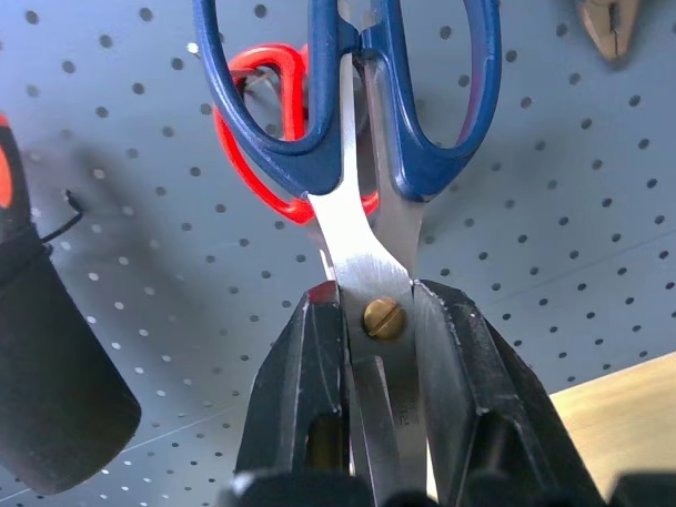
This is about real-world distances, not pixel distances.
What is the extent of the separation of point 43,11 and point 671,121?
336 mm

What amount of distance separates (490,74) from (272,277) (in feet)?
0.661

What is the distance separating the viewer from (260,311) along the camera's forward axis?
29.8 centimetres

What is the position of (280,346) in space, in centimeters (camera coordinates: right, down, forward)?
(-1.0, 1.7, 7.8)

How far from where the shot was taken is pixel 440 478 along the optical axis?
2.97 inches

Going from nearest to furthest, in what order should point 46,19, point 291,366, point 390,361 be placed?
point 291,366, point 390,361, point 46,19

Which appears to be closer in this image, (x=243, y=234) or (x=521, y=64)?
(x=521, y=64)

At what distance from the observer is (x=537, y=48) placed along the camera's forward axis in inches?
8.77

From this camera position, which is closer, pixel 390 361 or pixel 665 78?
pixel 390 361

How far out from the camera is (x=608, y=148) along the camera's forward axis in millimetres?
246

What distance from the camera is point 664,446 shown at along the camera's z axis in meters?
0.255

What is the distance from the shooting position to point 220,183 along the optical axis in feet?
0.839

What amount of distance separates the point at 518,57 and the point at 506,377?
20.9cm

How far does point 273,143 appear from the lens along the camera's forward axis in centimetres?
9.4

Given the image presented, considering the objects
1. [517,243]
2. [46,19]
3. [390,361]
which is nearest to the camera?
[390,361]

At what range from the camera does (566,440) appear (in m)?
0.061

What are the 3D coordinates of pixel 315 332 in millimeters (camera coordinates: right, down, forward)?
(-4, 14, 77)

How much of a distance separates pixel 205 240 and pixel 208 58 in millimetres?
190

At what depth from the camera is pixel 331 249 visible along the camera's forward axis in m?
0.098

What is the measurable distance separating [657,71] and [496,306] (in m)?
0.162

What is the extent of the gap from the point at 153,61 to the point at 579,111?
0.229 metres

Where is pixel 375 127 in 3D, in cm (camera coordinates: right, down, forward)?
(0.9, -3.0, 10.5)
